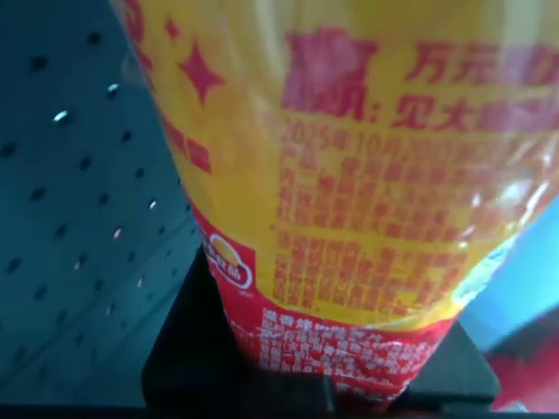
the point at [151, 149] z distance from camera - 8.1 inches
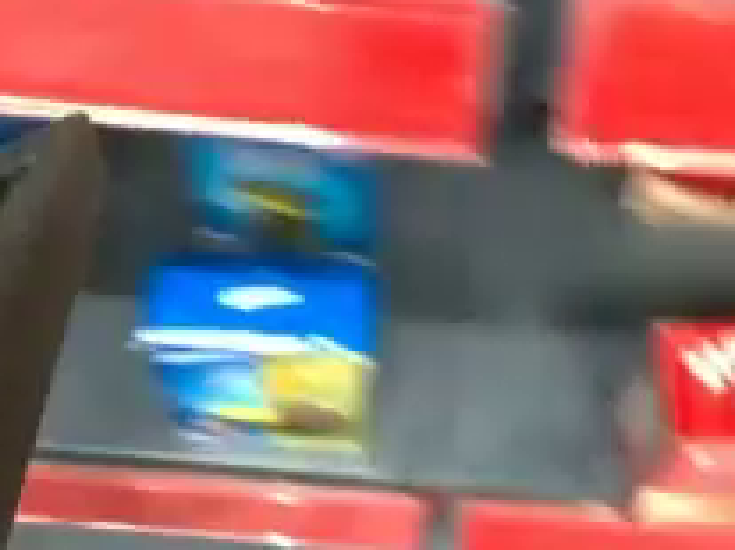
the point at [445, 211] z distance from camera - 27.3 inches
